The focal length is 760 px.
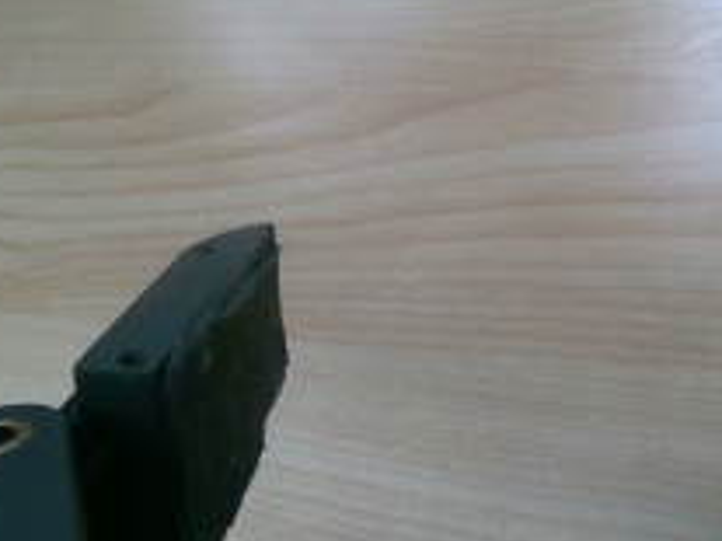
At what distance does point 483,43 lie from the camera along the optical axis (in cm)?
21.5

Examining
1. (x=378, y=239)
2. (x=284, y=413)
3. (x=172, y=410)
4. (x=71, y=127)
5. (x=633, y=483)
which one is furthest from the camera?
(x=71, y=127)

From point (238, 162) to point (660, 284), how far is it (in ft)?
0.377

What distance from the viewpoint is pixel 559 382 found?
0.138m

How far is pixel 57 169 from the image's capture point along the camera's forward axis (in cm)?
22.7

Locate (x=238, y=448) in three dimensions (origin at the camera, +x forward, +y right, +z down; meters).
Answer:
(0.087, -0.013, 0.019)

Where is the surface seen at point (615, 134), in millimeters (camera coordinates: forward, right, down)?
(177, 62, -33)

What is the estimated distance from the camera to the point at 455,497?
13.0 cm

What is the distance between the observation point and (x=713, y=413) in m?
0.126

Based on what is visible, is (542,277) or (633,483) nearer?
(633,483)

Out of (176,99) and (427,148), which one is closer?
(427,148)

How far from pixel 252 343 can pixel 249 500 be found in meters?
0.060

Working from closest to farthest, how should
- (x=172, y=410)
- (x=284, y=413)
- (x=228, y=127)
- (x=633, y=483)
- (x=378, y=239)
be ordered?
(x=172, y=410) → (x=633, y=483) → (x=284, y=413) → (x=378, y=239) → (x=228, y=127)

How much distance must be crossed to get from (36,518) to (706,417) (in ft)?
0.350

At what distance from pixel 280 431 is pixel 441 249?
5.1cm

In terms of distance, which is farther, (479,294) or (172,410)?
(479,294)

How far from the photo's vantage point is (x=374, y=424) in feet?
0.472

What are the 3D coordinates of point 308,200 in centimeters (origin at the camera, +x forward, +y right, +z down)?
(19.0, -1.2, -1.7)

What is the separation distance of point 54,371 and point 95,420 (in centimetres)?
11.1

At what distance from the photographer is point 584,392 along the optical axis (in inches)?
5.33

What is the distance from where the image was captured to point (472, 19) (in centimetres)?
22.5

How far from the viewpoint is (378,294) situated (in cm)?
16.4
